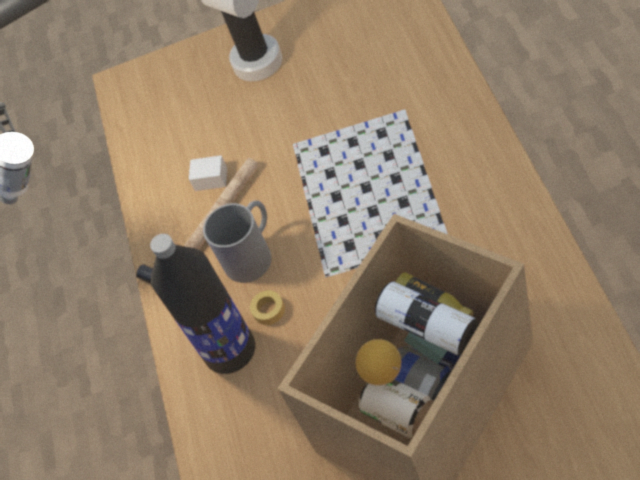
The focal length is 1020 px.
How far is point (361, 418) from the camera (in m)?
1.50
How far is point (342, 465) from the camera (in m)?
1.46
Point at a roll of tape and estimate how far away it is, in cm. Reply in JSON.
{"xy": [271, 315], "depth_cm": 161.8}
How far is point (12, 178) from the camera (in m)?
1.53
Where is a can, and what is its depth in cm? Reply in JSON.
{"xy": [425, 317], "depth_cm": 133.8}
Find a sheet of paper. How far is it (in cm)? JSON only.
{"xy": [363, 187], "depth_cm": 174.1}
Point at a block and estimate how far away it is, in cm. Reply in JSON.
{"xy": [208, 173], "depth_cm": 179.1}
